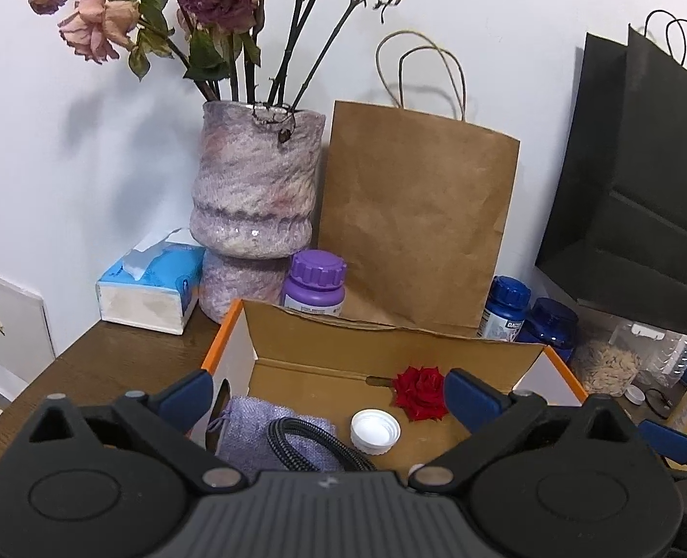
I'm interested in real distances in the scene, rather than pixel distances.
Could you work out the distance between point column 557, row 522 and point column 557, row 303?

Straight line: 458 millimeters.

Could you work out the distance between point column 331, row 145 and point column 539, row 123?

Straight line: 257 millimeters.

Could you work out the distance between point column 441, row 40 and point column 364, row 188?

Straight line: 206 millimeters.

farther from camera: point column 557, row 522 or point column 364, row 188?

point column 364, row 188

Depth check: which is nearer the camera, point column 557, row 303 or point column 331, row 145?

It looks like point column 331, row 145 is nearer.

